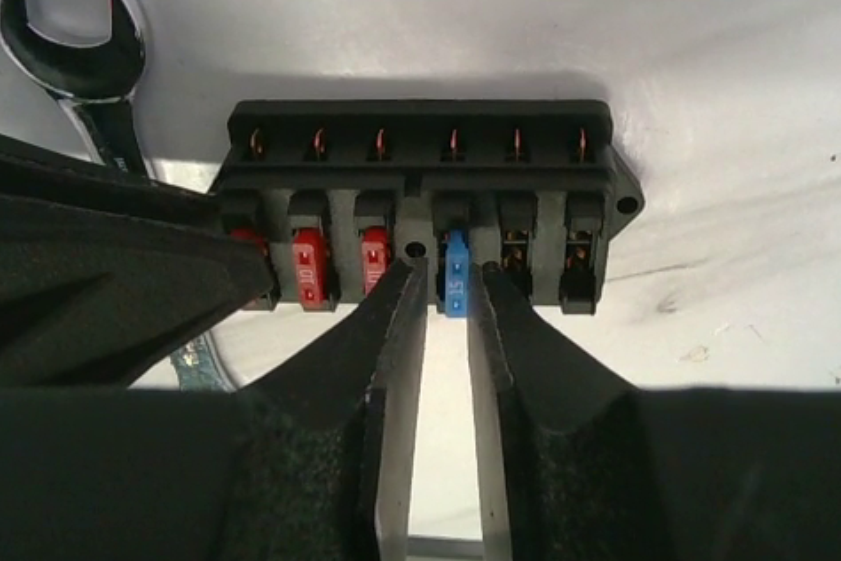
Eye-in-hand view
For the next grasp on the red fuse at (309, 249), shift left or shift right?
left
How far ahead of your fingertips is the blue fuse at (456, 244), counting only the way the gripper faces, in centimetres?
around 1.0 centimetres
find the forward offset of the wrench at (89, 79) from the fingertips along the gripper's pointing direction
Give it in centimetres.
around 4.6 centimetres
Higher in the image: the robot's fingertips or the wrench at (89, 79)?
the wrench at (89, 79)
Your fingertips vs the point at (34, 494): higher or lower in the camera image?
higher
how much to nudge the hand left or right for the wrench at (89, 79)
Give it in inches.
3.3 inches left
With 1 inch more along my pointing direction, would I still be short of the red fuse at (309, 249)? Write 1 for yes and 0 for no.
0
